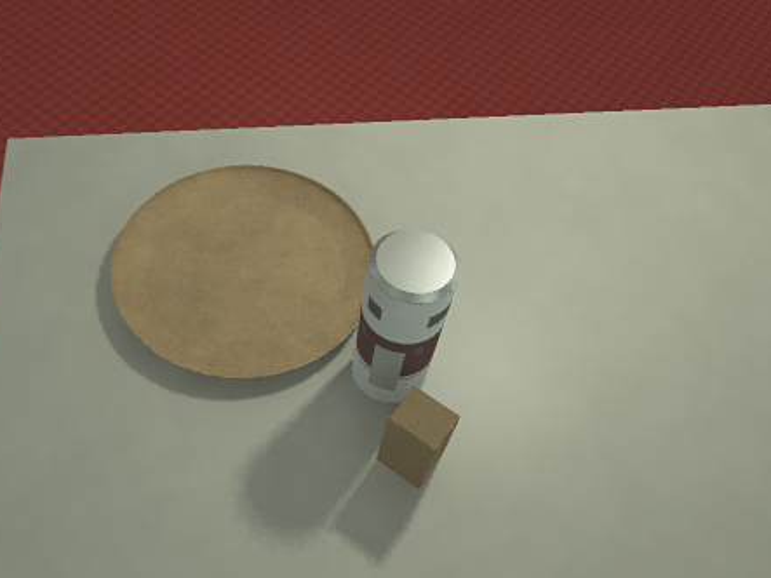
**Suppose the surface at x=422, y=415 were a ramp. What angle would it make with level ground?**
0°.

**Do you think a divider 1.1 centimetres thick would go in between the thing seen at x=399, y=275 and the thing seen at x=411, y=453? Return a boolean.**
True

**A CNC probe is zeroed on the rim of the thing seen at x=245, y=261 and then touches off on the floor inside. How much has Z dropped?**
1.3 centimetres.

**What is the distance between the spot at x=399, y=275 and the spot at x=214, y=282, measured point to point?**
19.6 centimetres.

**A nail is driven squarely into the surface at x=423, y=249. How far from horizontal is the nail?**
90°.

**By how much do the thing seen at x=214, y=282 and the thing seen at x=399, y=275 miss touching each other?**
1.0 centimetres.

